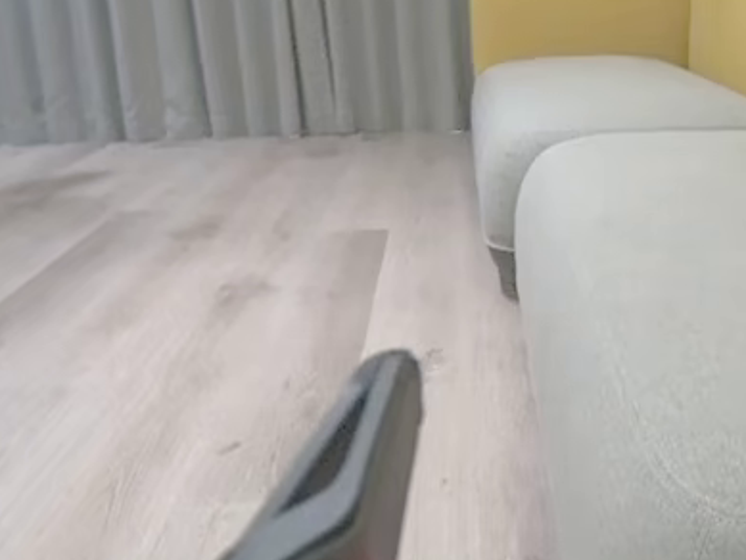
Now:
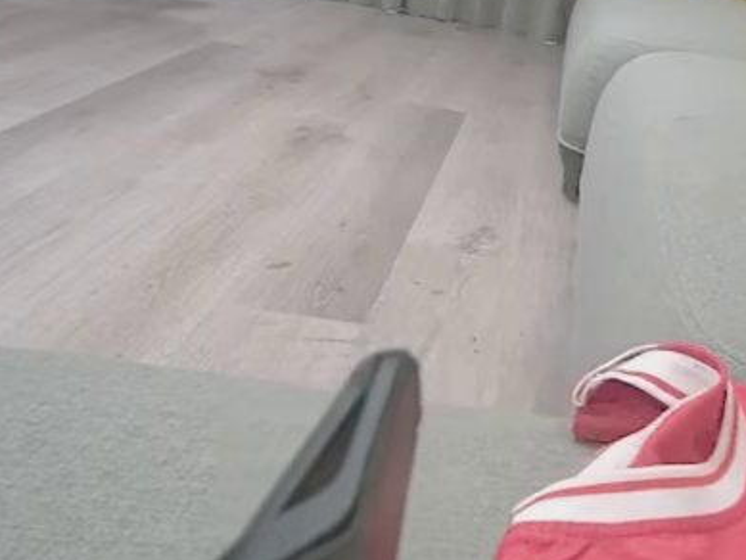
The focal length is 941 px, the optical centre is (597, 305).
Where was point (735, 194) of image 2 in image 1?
[676, 307]
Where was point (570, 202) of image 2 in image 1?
[512, 304]
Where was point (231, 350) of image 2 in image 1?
[197, 559]
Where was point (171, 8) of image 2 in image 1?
[69, 186]
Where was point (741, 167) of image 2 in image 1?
[675, 271]
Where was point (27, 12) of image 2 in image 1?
out of view
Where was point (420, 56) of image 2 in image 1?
[331, 178]
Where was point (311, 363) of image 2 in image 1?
hidden
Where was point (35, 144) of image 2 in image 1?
out of view
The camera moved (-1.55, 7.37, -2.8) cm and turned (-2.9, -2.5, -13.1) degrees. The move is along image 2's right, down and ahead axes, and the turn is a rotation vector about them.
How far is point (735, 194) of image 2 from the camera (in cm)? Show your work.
In image 1: (676, 307)
Lens distortion: small
With the camera's turn undone = (676, 307) rotated by (2.9, 2.5, 13.1) degrees = (720, 282)
Disparity in y = 282 - 194 = 88 px
Pixels from centre = 282 - 305 = -23 px
Depth = (focal length * move down - pixels from centre * move ahead) / disparity = (941 * 7.37 - (-23) * (-2.8)) / 88 = (6935.17 - 64.4) / 88 = 6870.77 / 88 = 78.1 cm
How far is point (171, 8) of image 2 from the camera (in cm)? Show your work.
In image 1: (69, 186)
Lens distortion: small
With the camera's turn undone = (69, 186) rotated by (2.9, 2.5, 13.1) degrees = (161, 30)
Disparity in y = 30 - 8 = 22 px
Pixels from centre = 30 - 305 = -275 px
Depth = (focal length * move down - pixels from centre * move ahead) / disparity = (941 * 7.37 - (-275) * (-2.8)) / 22 = (6935.17 - 770) / 22 = 6165.17 / 22 = 280.2 cm
